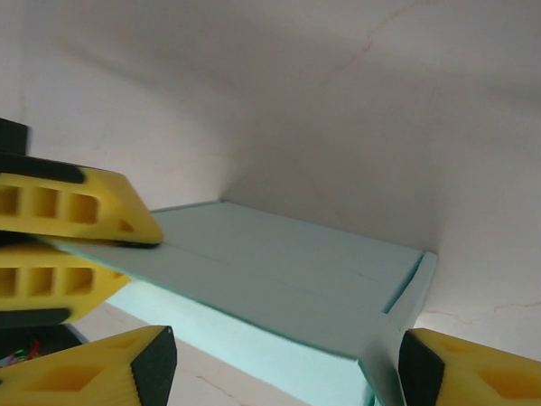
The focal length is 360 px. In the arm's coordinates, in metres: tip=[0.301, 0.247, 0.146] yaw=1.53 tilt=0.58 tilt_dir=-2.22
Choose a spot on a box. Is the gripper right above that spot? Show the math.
Box: pixel (266, 279)
Where the gripper would land: (308, 324)
Offset right in the image: about -0.021 m
Offset up in the image: about 0.007 m
Image right, in the arm's axes = (cos(yaw), sin(yaw)) = (cos(1.53), sin(1.53)) = (0.041, 0.999)
Image up, in the arm's axes = (-sin(yaw), cos(yaw)) = (-0.999, 0.041)
Move = offset right * image right + offset up * image up = -0.021 * (0.041, 0.999) + 0.007 * (-0.999, 0.041) = (-0.008, -0.021) m
Target = tip + move = (0.301, 0.247) + (-0.008, -0.021) = (0.293, 0.226) m
Distance to move = sqrt((-0.008)^2 + (-0.021)^2) = 0.022 m
Lined up (within 0.02 m)? 0.022 >= 0.02, so no
